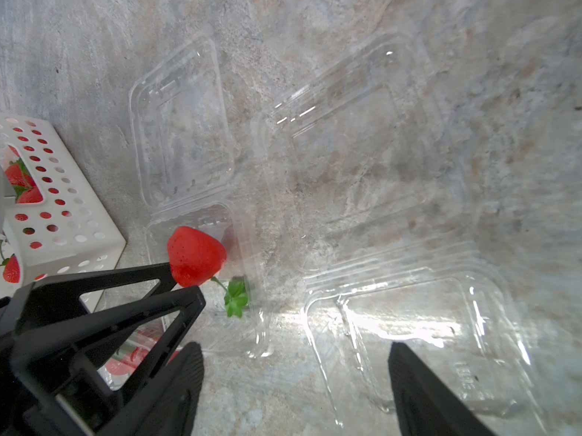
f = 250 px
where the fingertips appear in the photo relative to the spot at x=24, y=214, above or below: Below.
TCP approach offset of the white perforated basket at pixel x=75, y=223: 15.0 centimeters.
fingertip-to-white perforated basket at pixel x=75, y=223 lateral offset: Left by 22.1 centimeters.
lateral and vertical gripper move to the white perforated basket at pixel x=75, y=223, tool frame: Left by 22.1 centimeters, then down by 2.9 centimeters.
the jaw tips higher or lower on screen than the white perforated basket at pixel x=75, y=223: Lower.
